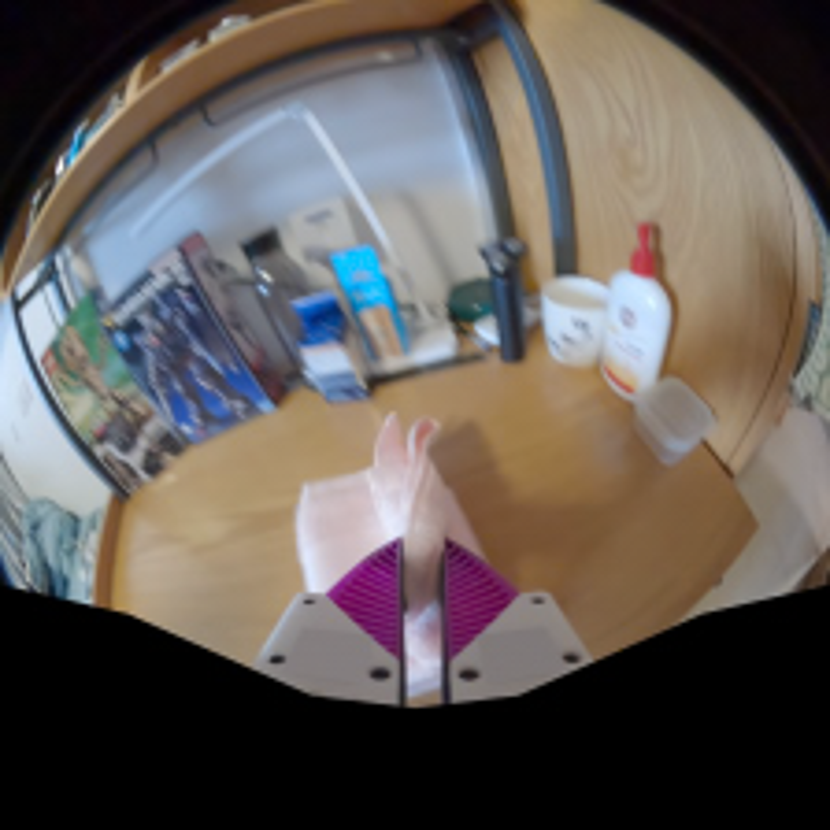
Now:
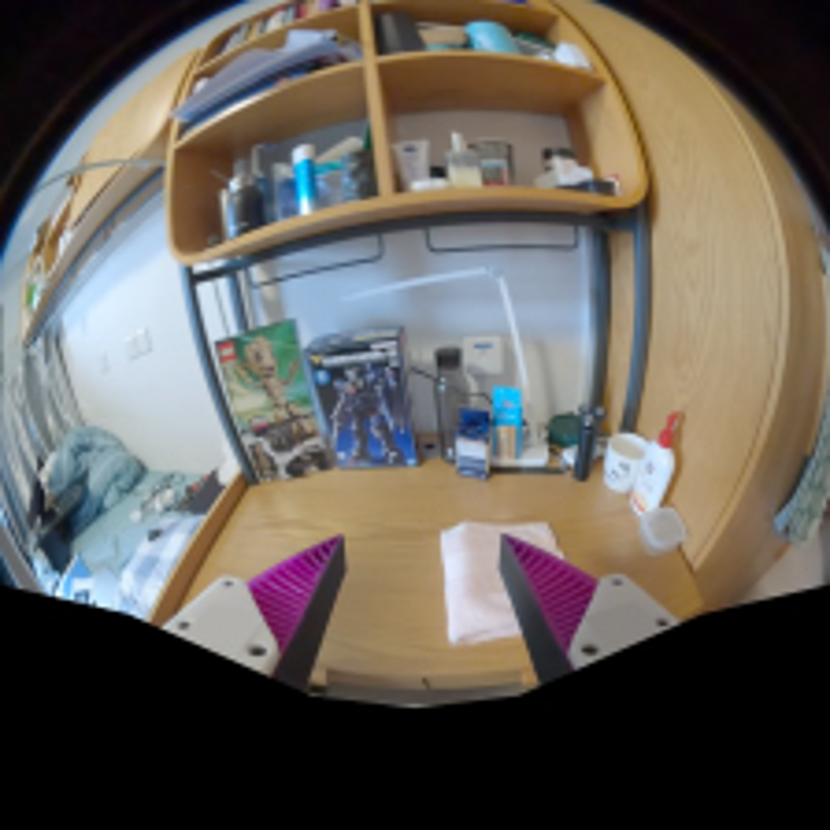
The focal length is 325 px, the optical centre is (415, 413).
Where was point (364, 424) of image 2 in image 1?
[187, 378]
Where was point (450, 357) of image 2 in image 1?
[259, 241]
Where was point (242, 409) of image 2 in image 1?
[80, 419]
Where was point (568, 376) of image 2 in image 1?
[460, 230]
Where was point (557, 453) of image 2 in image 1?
[468, 332]
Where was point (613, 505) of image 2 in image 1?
[578, 391]
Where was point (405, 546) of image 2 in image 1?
[269, 541]
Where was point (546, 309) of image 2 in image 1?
[403, 151]
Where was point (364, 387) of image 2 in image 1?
[166, 329]
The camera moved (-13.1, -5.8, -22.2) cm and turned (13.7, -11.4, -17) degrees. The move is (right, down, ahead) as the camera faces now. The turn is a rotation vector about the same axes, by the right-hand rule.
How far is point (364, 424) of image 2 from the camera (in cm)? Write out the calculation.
Match in image 1: (187, 378)
Lens distortion: too large to triangulate
Depth by eye: about 68.5 cm
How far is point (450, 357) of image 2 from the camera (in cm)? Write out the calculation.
Match in image 1: (259, 241)
Lens distortion: too large to triangulate
Depth by eye: about 63.3 cm
